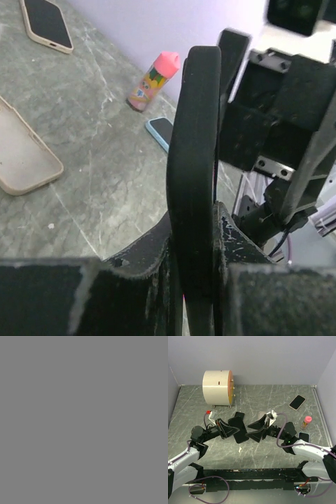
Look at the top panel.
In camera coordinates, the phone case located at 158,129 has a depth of 60.1 cm.
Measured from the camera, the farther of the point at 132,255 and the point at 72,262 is the point at 132,255.
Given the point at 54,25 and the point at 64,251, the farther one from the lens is the point at 54,25.
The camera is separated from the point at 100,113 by 53.9 cm.
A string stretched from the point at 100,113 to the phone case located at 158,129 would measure 11.4 cm.
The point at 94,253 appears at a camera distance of 36.3 cm.
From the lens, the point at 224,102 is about 21.9 cm away.
